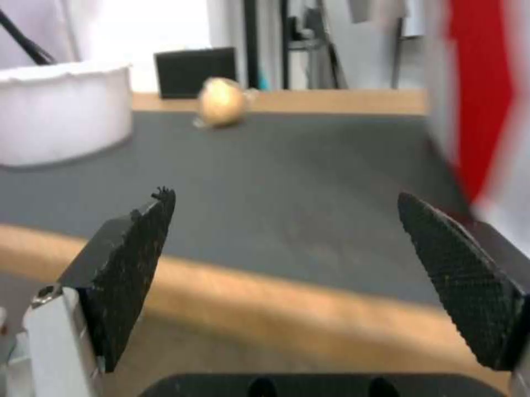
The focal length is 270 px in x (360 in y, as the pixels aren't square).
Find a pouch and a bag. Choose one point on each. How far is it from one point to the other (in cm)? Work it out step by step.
Pouch: pixel (221, 103), depth ≈ 46.7 cm
Bag: pixel (486, 105), depth ≈ 17.5 cm
Gap in the image plane ≈ 23.5 cm
Depth gap = 46.7 - 17.5 = 29.2 cm
Distance = √(gap in the image plane² + depth gap²) = √(23.5² + 29.2²) = 37.5 cm
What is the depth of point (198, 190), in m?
0.309
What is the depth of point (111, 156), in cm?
41.8
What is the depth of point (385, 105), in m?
0.542
